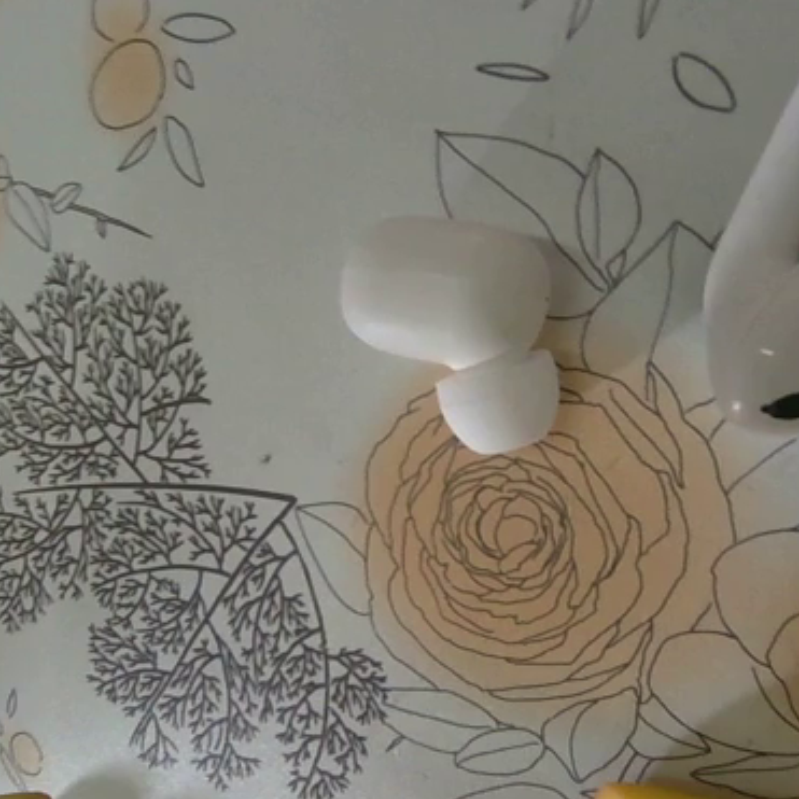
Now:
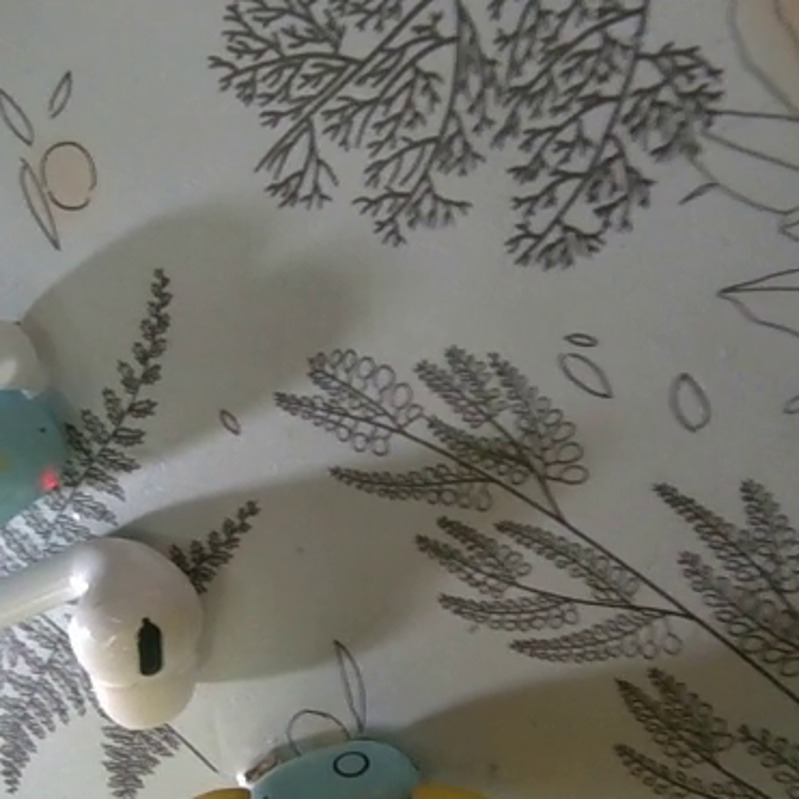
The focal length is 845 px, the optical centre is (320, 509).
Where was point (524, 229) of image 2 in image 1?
[296, 774]
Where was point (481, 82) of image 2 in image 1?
[242, 681]
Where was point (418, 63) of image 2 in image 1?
[203, 671]
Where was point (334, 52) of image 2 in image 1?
[154, 668]
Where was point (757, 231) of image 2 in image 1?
[441, 767]
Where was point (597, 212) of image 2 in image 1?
[337, 760]
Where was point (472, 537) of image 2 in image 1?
out of view
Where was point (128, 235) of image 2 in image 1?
[67, 791]
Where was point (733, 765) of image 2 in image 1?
out of view
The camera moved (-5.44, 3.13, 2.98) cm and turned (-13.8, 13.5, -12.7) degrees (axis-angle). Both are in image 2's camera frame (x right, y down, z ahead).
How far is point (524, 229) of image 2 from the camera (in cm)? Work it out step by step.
Same point in image 1: (296, 774)
Lens distortion: small
Corrected for the turn = (296, 774) rotated by (13.8, -13.5, 12.7) degrees = (62, 536)
Disparity in x = 62 - 524 = -462 px
Pixels from centre = 62 - 320 = -258 px
Depth = (focal length * move right - pixels from centre * move ahead) / disparity = (845 * (-5.44) - (-258) * 2.98) / (-462) = (-4596.8 - (-768.84)) / (-462) = -3827.96 / (-462) = 8.3 cm
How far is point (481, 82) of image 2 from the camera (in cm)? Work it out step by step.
Same point in image 1: (242, 681)
Lens distortion: small
Corrected for the turn = (242, 681) rotated by (13.8, -13.5, 12.7) degrees = (22, 435)
Disparity in x = 22 - 481 = -459 px
Pixels from centre = 22 - 320 = -298 px
Depth = (focal length * move right - pixels from centre * move ahead) / disparity = (845 * (-5.44) - (-298) * 2.98) / (-459) = (-4596.8 - (-888.04)) / (-459) = -3708.76 / (-459) = 8.1 cm
